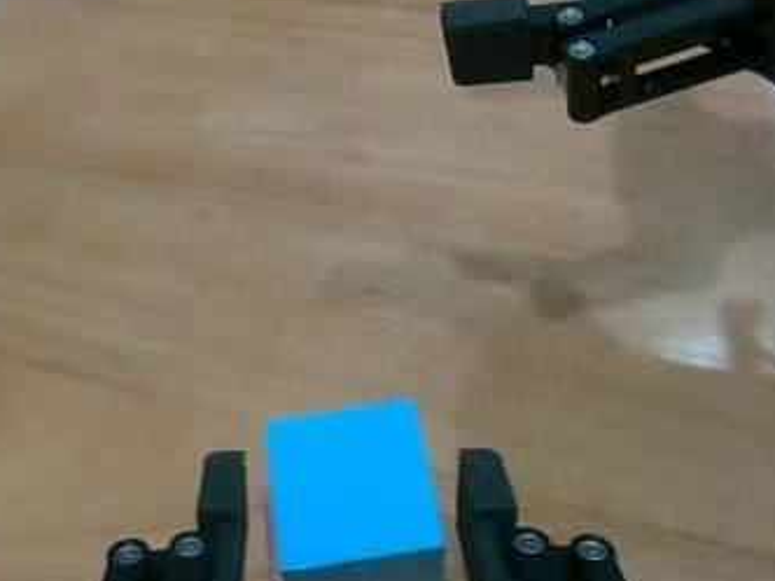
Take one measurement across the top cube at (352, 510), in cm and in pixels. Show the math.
Actual size ~ 3.1 cm
Edges: (270, 517), (440, 503)
Size in pixels = sqrt((440 - 270)**2 + (517 - 503)**2) = 171 px
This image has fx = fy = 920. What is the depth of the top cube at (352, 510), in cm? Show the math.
Distance from the camera = focal length * actual size / size in pixels = 920 * 3.1 / 171 = 16.7 cm
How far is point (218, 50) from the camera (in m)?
0.39
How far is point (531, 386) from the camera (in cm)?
27.5
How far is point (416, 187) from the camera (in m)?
0.33
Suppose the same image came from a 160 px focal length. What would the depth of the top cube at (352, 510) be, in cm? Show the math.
Distance from the camera = focal length * actual size / size in pixels = 160 * 3.1 / 171 = 2.9 cm
